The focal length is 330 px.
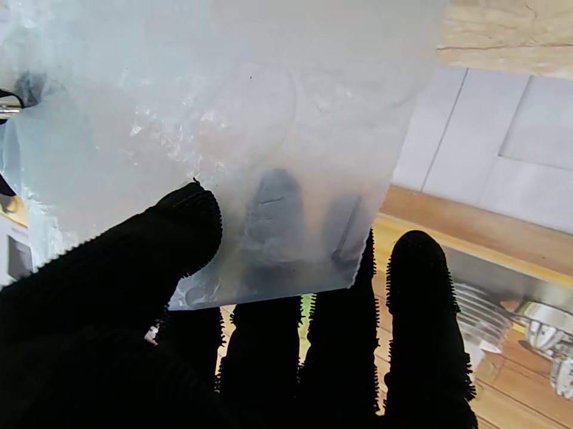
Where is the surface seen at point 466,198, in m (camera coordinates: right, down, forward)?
(0.170, -0.015, 0.325)

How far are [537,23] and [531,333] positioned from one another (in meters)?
0.231

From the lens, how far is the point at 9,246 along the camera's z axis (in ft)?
2.579

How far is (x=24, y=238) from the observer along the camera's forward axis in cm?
75.6

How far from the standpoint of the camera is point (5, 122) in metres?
0.204

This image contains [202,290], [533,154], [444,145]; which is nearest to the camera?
[202,290]

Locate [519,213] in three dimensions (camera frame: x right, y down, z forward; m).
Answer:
(0.204, -0.001, 0.304)

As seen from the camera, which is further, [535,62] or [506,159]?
[506,159]

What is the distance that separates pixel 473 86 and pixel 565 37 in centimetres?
10.0

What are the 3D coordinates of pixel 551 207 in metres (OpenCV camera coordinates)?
(0.223, -0.005, 0.293)

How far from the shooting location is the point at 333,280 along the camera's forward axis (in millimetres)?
125

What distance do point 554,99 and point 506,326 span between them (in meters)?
0.196

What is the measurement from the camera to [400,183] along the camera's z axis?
0.356 metres

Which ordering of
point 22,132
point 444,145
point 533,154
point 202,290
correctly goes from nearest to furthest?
point 202,290
point 22,132
point 533,154
point 444,145

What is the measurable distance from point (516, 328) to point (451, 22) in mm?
248

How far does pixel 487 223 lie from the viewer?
1.029ft

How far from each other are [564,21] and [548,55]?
0.153 ft

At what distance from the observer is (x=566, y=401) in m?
0.261

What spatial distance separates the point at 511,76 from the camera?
30.8 cm

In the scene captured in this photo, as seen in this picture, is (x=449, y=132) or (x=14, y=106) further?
(x=449, y=132)

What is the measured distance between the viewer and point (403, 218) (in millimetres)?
348

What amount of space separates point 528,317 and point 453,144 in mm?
166

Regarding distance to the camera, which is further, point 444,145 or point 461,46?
point 444,145
